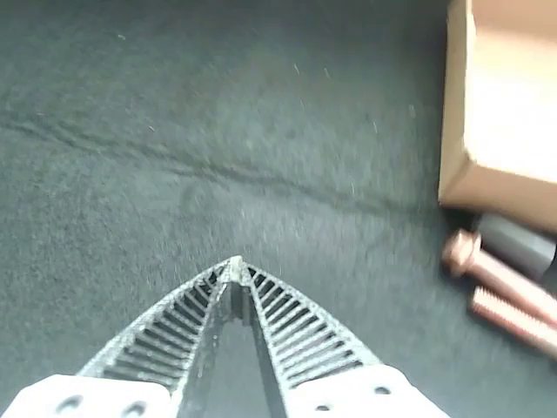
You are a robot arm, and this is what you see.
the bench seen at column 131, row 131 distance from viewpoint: 20.1 centimeters
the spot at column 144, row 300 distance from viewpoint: 16.7 centimeters
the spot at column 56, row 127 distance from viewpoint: 20.0 centimeters
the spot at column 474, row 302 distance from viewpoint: 17.4 centimeters
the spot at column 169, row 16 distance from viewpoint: 23.2 centimeters
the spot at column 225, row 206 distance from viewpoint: 18.8 centimeters
